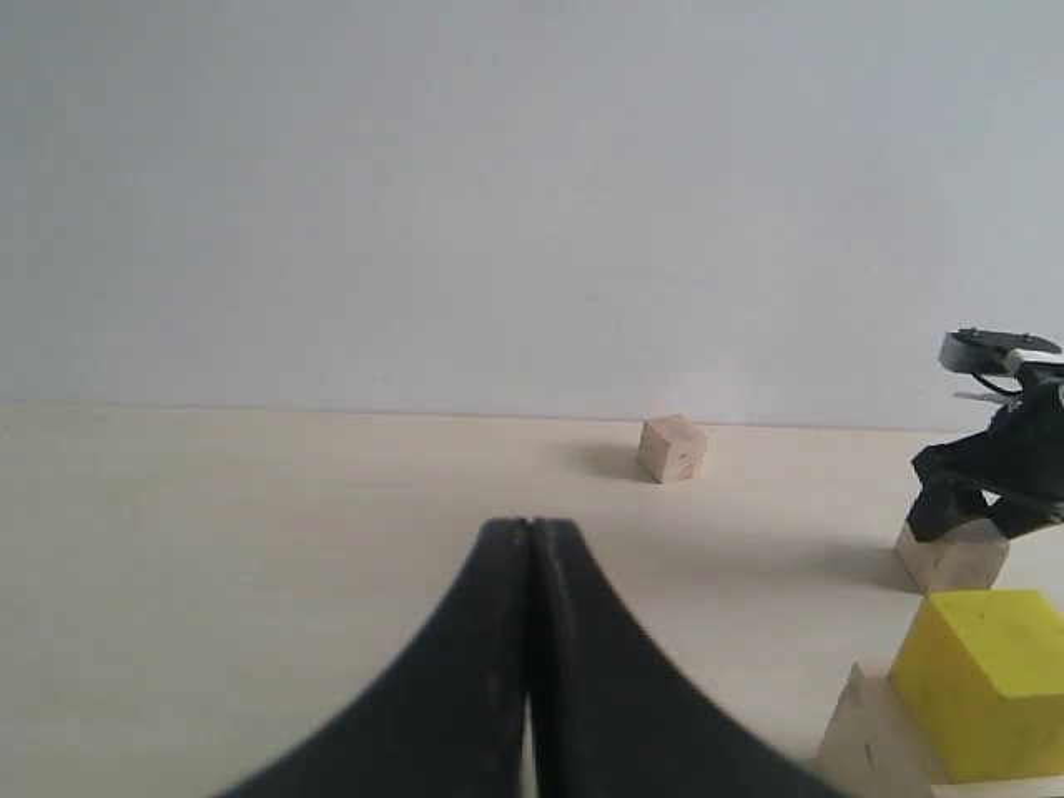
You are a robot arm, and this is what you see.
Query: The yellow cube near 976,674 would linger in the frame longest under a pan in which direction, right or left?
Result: Right.
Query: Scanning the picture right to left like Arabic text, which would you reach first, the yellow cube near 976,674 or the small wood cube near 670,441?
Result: The yellow cube.
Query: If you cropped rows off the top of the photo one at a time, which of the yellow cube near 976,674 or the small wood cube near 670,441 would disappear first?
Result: The small wood cube.
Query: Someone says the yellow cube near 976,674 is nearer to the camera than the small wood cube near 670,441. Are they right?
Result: Yes.
